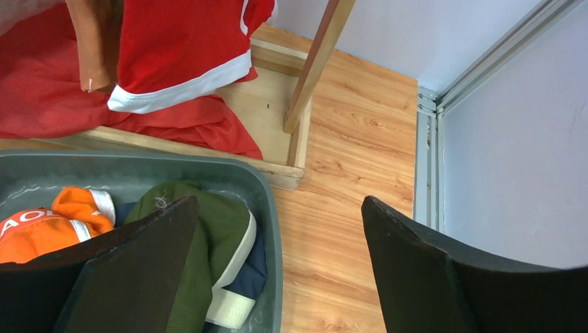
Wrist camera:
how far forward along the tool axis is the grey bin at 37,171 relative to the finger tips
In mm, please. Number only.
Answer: 142
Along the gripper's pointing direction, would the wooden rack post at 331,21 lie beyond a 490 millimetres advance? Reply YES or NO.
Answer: NO.
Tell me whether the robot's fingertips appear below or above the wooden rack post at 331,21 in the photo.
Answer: Below.
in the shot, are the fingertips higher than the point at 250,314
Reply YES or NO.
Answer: YES.
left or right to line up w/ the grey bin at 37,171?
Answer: left
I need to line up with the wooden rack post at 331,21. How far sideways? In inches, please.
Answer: right by 1.8
